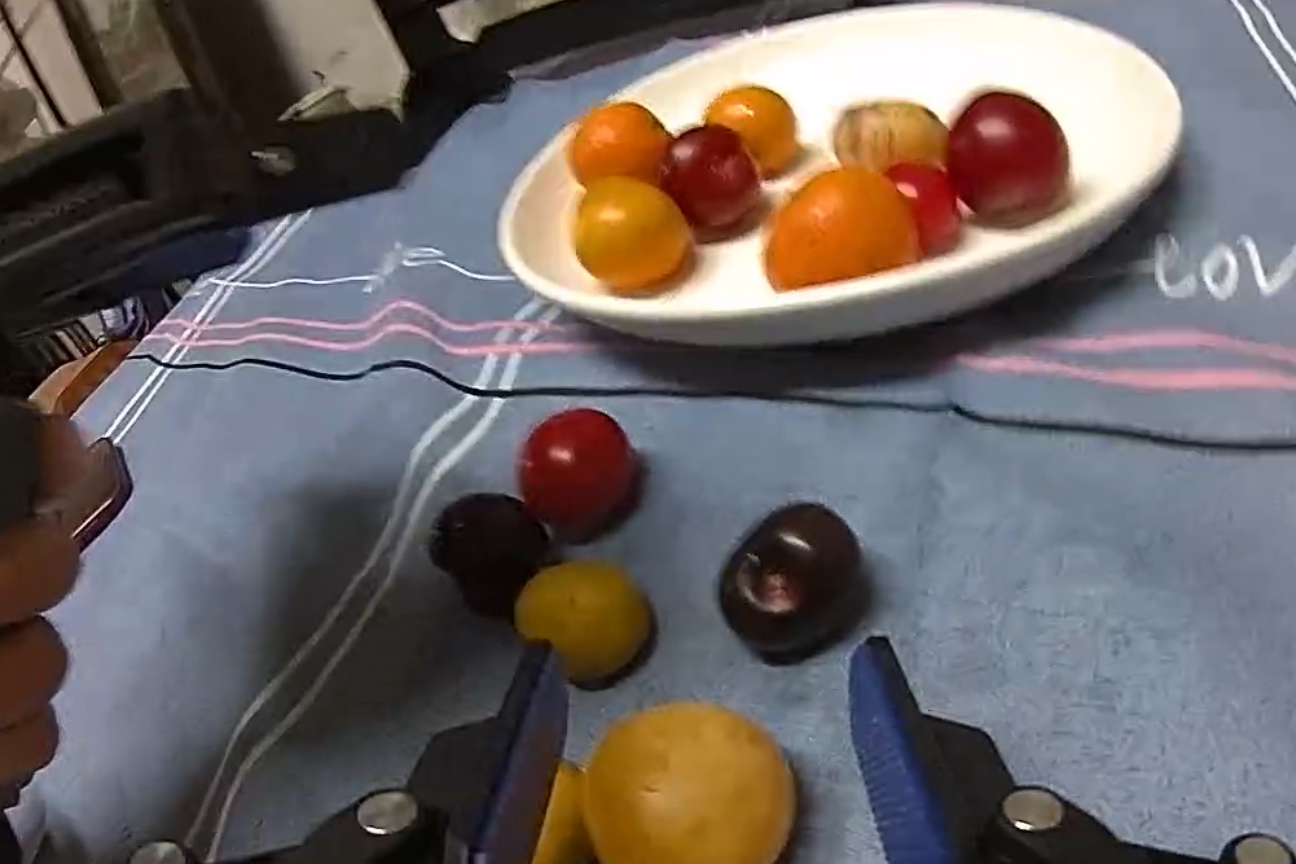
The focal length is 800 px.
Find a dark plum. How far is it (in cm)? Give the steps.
Position in the image: (790, 582)
Edge pixels: (735, 633), (853, 534)
Size in the image = sqrt((853 - 735)^2 + (633 - 534)^2) = 154 px
Real size: about 3.0 cm
Distance = focal length * real size / size in the image = 800 * 3.0 / 154 = 15.6 cm
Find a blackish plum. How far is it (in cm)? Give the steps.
Position in the image: (490, 549)
Edge pixels: (457, 590), (524, 503)
Size in the image = sqrt((524 - 457)^2 + (590 - 503)^2) = 110 px
Real size: about 2.7 cm
Distance = focal length * real size / size in the image = 800 * 2.7 / 110 = 19.6 cm
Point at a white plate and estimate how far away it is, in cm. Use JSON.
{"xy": [1111, 93], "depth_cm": 24.7}
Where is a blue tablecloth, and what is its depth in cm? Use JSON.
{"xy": [1176, 650], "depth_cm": 12.9}
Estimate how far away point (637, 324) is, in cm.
21.5
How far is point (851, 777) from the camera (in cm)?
13.9
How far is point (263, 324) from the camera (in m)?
0.396
